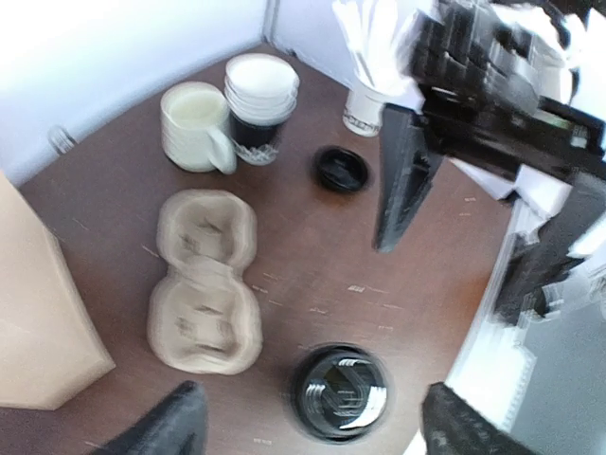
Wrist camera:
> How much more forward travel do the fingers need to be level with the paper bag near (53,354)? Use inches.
5.0 inches.
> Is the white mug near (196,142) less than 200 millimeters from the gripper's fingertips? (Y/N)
N.
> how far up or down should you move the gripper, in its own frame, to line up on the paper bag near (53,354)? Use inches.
Down: 6.1 inches.
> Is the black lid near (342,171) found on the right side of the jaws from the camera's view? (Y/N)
Y.
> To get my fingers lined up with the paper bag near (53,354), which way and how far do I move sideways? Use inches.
Left: 12.2 inches.
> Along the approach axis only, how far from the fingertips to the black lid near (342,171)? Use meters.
0.433 meters.
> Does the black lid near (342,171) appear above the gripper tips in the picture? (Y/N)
Y.
